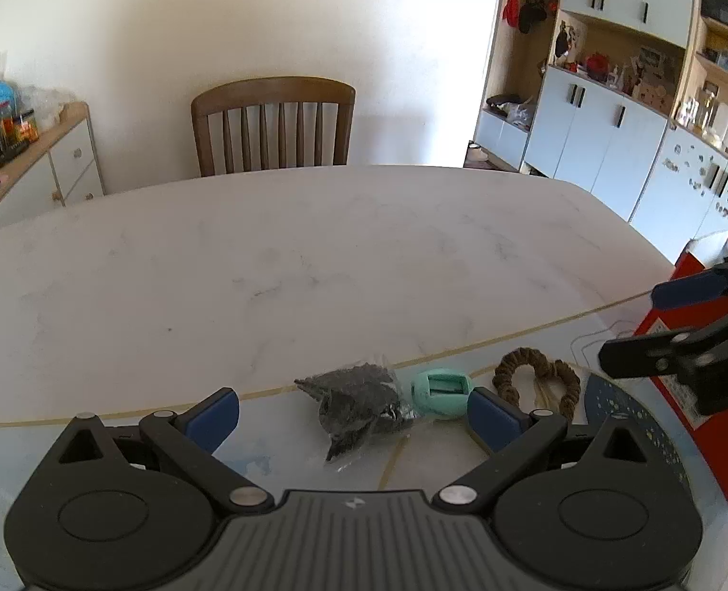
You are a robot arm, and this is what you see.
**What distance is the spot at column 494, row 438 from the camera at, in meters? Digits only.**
0.11

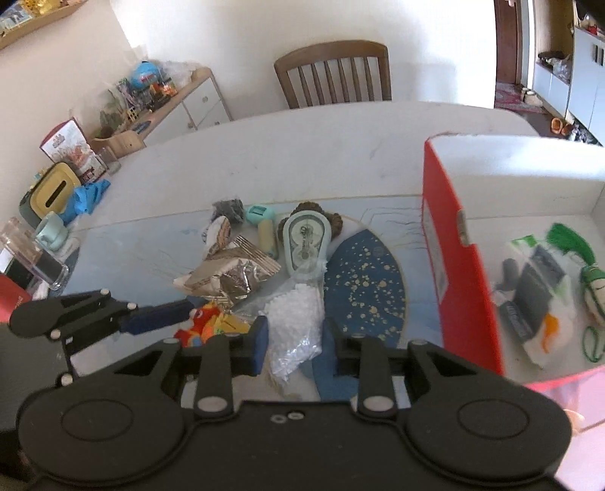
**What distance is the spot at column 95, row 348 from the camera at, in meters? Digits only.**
0.31

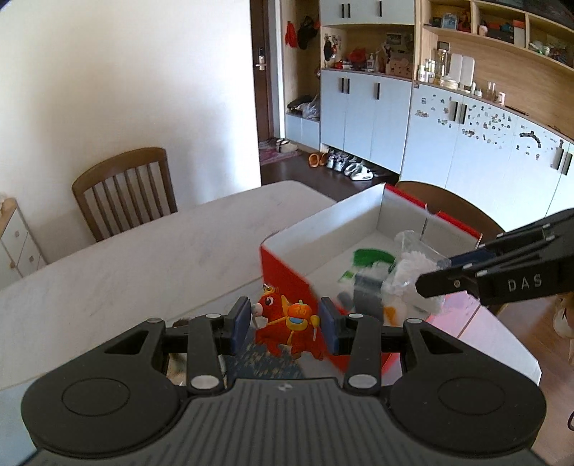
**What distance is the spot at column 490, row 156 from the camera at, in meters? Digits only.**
1.29

